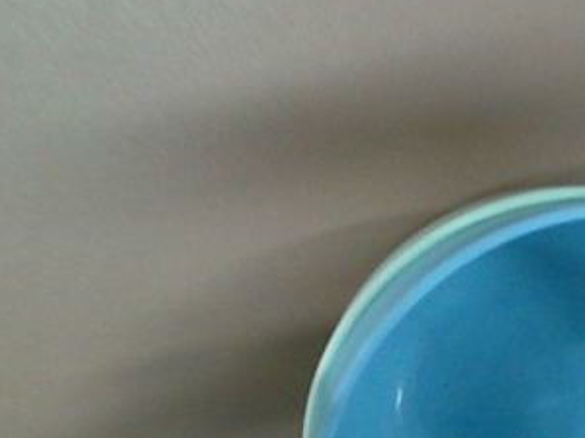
Could you estimate how far the green bowl @ 341,335 is from the camera?
It's about 19.2 cm away.
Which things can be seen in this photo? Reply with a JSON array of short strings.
["blue bowl shape with a pale green outer rim", "plain greyish-brown surface"]
Is it more than 30 cm from the camera to the spot at 331,55? Return a boolean.
False
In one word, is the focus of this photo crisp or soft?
Soft
What depth would a depth sensor at the camera report for the spot at 439,202?
Roughly 22.4 cm from the viewpoint.
What's the depth to the spot at 173,149?
I'd say 22.2 cm.
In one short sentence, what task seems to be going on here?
No task can be made out, as nothing is being gripped or moved in view.
